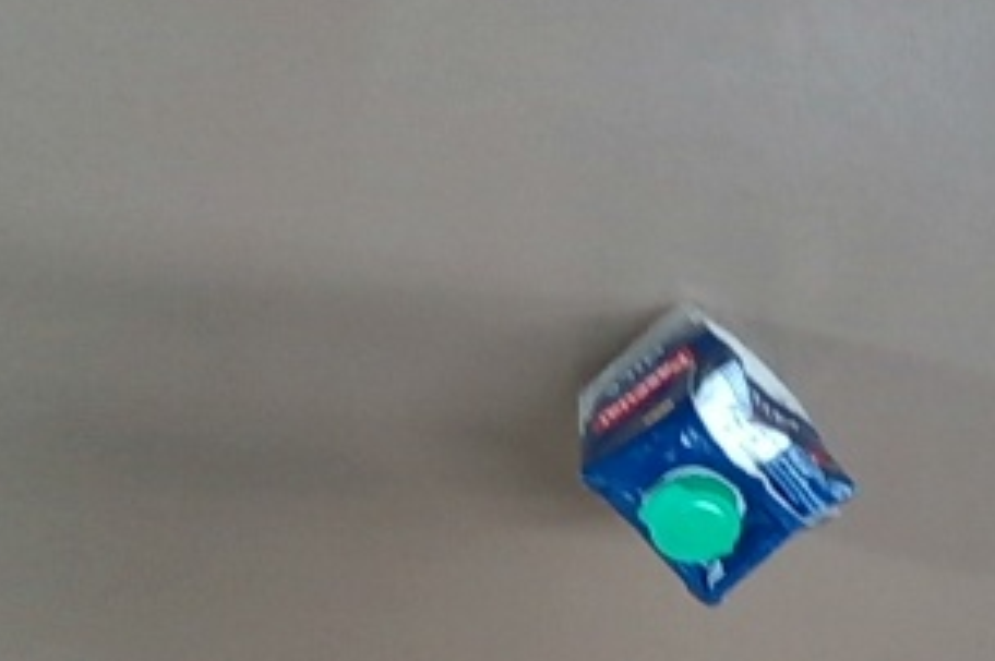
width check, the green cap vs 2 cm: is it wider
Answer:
Yep
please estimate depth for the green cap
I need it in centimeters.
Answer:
Seen from the camera, the green cap lies at a depth of 40.6 cm.
